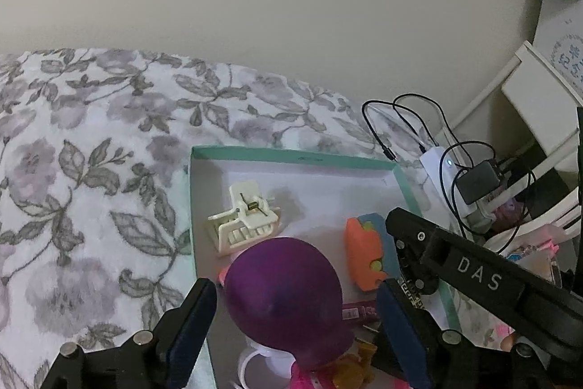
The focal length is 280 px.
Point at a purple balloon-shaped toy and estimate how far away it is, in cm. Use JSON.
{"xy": [282, 290], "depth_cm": 11.8}
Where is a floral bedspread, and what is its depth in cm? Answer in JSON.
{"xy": [63, 150], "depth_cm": 18.1}
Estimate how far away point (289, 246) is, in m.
0.134
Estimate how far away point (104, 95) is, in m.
0.225
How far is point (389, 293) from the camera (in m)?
0.095
